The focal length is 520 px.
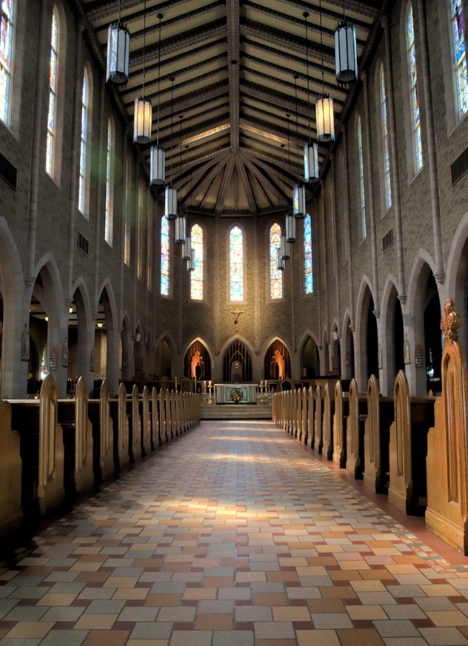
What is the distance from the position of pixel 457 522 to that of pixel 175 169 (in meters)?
23.0

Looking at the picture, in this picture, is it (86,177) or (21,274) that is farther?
(86,177)

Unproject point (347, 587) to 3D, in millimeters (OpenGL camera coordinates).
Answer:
(556, -1296, -2545)

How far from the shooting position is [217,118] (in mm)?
21391

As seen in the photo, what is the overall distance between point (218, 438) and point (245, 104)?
14.4 m

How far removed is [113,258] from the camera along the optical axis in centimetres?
1712

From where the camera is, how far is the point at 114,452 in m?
6.55

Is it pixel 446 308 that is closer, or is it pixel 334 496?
pixel 446 308

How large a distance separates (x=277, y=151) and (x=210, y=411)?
11.7m

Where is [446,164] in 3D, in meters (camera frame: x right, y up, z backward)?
(4.10, 3.05, -10.02)

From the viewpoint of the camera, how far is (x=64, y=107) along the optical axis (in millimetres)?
12531

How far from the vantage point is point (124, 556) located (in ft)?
9.98

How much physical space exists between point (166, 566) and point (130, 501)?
180cm

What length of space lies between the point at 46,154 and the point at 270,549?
1076 cm

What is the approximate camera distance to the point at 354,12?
13.5 m

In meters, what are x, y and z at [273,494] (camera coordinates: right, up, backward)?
(0.37, -1.61, -4.87)

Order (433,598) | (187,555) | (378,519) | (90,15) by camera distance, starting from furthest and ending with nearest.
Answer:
(90,15), (378,519), (187,555), (433,598)

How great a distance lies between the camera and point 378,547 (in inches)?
125

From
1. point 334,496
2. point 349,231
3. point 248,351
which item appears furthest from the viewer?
point 248,351

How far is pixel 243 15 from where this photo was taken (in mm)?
15250

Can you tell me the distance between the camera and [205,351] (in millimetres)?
27828

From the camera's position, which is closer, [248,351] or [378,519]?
[378,519]

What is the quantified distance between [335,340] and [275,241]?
8.17 m
